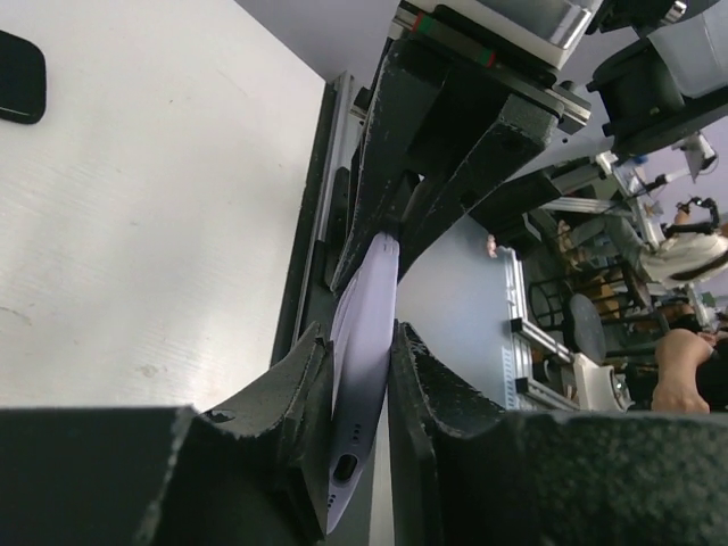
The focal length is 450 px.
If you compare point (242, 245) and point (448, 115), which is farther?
point (242, 245)

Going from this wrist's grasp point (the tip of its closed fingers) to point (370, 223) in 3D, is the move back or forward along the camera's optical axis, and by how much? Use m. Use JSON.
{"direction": "forward", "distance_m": 0.054}

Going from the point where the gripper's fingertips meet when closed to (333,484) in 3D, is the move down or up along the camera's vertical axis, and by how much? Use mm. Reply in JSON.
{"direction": "down", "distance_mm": 37}

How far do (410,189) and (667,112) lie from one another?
32.5cm

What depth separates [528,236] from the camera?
3.009ft

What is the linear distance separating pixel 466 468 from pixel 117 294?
387 mm

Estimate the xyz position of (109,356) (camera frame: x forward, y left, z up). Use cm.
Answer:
(34.9, 20.1, -6.3)

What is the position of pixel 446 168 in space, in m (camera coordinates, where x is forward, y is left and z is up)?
(0.191, -0.035, 0.046)

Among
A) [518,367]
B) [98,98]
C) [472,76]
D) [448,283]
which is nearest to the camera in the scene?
[472,76]

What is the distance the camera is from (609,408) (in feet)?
3.280

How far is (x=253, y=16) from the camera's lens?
0.630 metres

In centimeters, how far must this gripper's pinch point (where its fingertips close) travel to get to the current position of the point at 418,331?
51.9

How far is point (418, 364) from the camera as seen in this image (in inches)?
4.02

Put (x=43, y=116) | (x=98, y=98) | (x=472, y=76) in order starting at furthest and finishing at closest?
(x=98, y=98) → (x=43, y=116) → (x=472, y=76)

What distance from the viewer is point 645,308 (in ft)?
8.680

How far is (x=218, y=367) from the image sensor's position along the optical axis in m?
0.413

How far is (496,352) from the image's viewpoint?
81.8cm

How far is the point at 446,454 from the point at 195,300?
0.407 m

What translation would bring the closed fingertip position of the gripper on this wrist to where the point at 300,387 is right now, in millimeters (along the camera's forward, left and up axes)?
(-60, 13, -4)

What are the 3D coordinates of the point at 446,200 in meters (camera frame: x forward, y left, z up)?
(0.192, -0.035, 0.033)

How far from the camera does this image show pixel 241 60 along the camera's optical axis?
0.563 m

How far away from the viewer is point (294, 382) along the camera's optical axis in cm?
9.1

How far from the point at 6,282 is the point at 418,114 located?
319mm

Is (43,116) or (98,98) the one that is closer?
(43,116)

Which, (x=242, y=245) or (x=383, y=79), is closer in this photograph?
(x=383, y=79)

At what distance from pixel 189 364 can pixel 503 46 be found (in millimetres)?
350

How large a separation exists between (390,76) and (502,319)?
0.774 m
